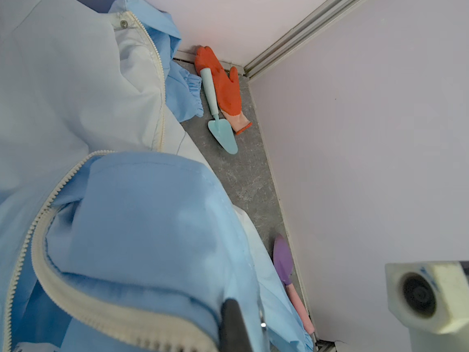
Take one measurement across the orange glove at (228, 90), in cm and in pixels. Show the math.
True size ≈ 21.7 cm
Edges: (202, 47), (250, 125)
Apparent size = sqrt((250 - 202)^2 + (125 - 47)^2) = 92 px
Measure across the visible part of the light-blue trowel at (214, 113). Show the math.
True size ≈ 18.8 cm
Edges: (200, 73), (229, 153)
Apparent size = sqrt((229 - 200)^2 + (153 - 73)^2) = 85 px
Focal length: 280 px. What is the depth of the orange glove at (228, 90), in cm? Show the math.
Distance = focal length * true size / apparent size = 280 * 21.7 / 92 = 66.0 cm
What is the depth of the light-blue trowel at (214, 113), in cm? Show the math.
Distance = focal length * true size / apparent size = 280 * 18.8 / 85 = 61.9 cm
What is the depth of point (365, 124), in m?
0.609
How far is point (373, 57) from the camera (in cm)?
58.7
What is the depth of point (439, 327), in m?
0.112
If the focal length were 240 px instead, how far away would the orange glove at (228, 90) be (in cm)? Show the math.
Distance = focal length * true size / apparent size = 240 * 21.7 / 92 = 56.6 cm
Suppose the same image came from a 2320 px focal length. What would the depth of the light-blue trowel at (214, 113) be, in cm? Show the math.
Distance = focal length * true size / apparent size = 2320 * 18.8 / 85 = 513.1 cm
